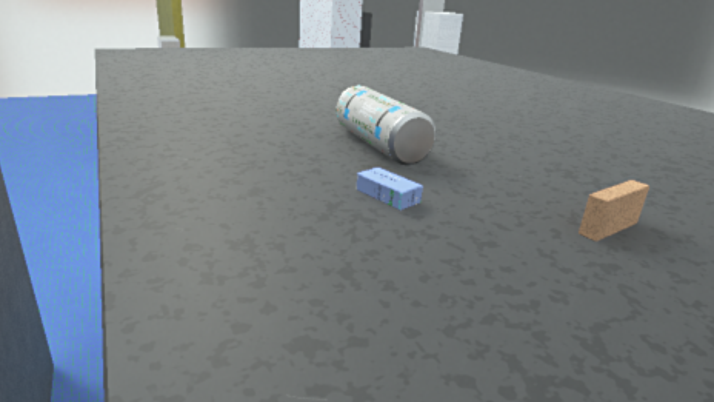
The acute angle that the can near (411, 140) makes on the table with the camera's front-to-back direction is 27 degrees.
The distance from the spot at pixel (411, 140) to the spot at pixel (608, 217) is 18.3 cm.
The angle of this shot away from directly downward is 66 degrees.
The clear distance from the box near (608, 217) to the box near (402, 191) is 11.8 cm.
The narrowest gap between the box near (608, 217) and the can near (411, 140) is 16.2 cm.
